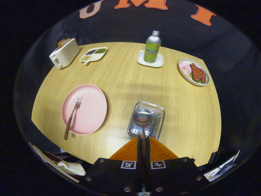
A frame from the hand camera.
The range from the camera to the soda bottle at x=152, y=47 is 29.8 cm.
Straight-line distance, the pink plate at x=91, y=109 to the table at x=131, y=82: 19.5 cm.
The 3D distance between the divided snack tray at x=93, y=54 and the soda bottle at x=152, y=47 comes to 33.4 cm.
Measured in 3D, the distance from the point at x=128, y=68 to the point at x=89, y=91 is 20.9 cm.
